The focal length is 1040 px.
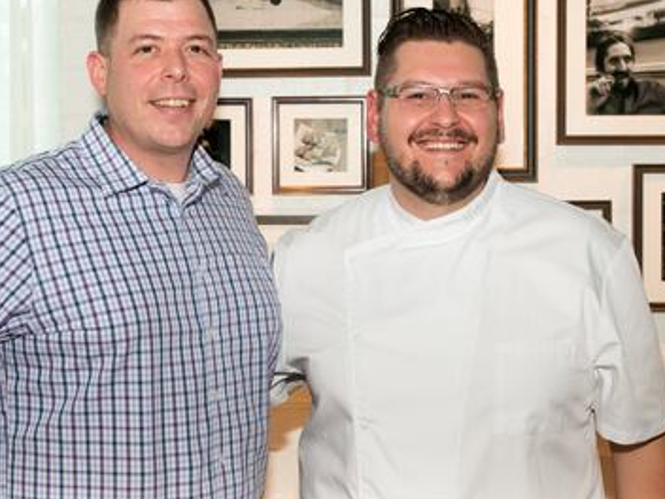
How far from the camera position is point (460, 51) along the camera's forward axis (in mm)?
1902

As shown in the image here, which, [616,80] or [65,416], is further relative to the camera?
[616,80]

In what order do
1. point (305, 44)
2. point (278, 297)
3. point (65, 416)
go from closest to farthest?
point (65, 416), point (278, 297), point (305, 44)

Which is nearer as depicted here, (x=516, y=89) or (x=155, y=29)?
(x=155, y=29)

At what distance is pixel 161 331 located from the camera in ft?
5.81

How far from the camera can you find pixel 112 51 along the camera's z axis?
1.92 m

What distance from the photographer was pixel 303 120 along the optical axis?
2.71 metres

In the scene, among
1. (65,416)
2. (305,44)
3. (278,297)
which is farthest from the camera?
(305,44)

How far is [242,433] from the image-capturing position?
74.1 inches

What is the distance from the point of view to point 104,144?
1.85m

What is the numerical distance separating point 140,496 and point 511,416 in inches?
26.2

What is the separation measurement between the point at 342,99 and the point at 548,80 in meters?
0.54

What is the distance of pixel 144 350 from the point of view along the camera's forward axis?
1.75 meters

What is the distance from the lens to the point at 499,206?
6.44 ft

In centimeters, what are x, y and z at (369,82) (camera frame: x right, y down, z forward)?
(10, -44, 272)

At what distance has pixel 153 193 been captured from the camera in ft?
6.14

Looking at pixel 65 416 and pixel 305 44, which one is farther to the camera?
pixel 305 44

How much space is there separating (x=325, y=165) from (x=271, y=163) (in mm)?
144

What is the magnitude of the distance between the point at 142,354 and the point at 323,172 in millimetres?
1069

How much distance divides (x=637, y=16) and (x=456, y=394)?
1.33 meters

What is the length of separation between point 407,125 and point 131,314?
0.60 metres

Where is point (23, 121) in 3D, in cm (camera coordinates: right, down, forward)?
(-82, -34, 276)

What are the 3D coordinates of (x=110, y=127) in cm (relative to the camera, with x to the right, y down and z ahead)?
(-42, -23, 194)
